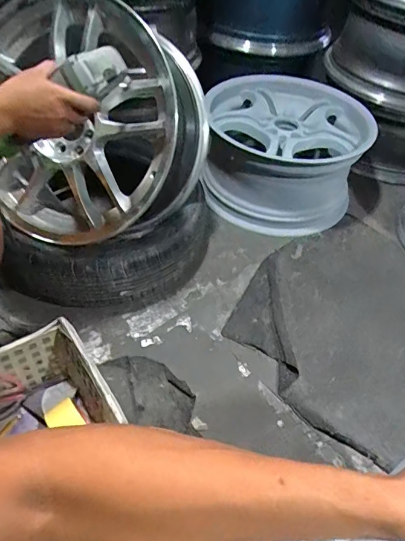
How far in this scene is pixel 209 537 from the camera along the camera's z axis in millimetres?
264

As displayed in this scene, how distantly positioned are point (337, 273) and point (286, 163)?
1.016 ft

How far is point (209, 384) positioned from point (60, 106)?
550 mm

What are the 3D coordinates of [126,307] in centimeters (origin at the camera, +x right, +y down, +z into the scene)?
(-17.2, 8.2, 97.2)

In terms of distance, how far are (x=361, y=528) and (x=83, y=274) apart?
731 mm

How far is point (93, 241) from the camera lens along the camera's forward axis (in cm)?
85.5

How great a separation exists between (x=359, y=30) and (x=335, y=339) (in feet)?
3.236

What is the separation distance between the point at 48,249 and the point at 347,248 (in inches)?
29.74

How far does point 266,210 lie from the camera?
116.1 cm

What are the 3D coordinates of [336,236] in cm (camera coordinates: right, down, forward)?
(36.8, -9.2, 118.2)

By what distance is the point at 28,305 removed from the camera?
93.7 centimetres

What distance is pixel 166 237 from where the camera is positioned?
3.009 ft

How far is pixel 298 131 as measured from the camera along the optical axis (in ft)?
3.822

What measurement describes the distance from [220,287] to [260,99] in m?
0.629

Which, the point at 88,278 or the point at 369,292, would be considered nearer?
the point at 88,278

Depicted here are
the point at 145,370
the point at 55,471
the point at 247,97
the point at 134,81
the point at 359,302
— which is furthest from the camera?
the point at 247,97

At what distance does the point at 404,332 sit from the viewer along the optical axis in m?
0.951

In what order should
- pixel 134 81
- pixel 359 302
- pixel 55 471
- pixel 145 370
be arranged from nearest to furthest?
pixel 55 471 < pixel 134 81 < pixel 145 370 < pixel 359 302

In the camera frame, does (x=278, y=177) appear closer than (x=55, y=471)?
No

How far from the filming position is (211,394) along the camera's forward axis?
0.820m

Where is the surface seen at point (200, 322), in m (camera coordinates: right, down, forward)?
(-0.005, 0.113, 0.946)

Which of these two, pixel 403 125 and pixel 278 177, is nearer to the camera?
pixel 278 177

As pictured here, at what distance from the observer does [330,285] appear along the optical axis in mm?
1061
